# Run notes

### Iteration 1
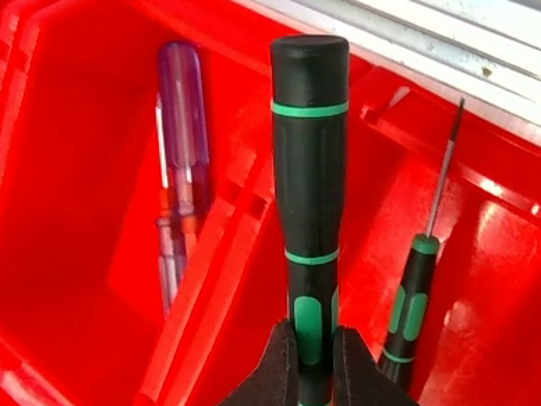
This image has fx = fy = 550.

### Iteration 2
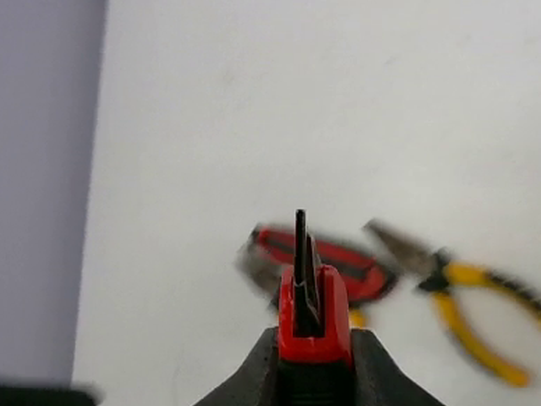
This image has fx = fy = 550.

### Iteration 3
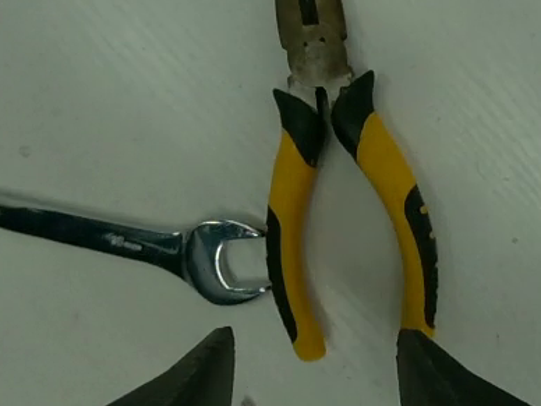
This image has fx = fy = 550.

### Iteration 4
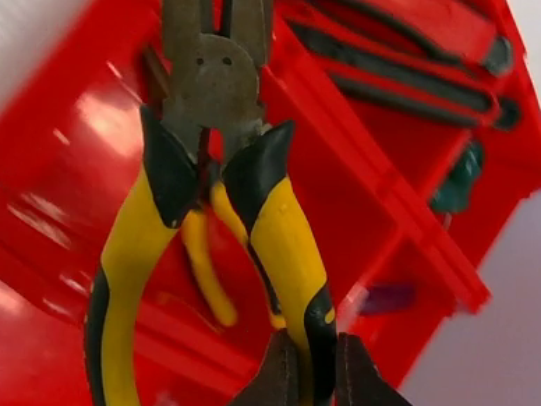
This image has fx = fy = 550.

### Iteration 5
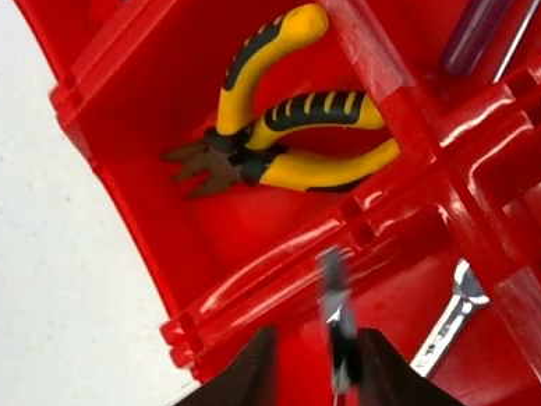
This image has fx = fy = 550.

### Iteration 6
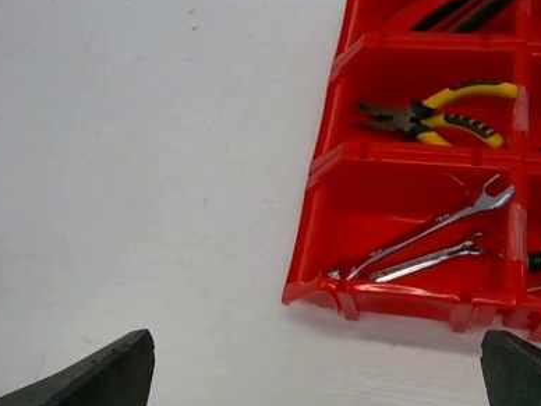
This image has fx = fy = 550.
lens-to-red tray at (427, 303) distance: 16.1 inches
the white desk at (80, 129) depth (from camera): 24.2 inches
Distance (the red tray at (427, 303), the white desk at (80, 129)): 16.2 inches
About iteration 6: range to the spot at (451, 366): 16.6 inches
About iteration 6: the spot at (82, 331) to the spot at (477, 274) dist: 13.8 inches
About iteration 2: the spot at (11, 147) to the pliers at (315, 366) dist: 29.8 inches
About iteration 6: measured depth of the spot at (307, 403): 16.8 inches
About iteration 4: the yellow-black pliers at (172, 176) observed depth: 5.0 inches
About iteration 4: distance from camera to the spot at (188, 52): 4.8 inches
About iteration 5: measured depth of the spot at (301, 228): 7.7 inches
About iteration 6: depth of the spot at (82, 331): 19.6 inches
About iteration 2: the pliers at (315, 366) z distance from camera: 4.6 inches
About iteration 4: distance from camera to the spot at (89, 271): 8.2 inches
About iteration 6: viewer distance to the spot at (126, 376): 5.1 inches
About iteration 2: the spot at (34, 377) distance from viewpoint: 30.9 inches
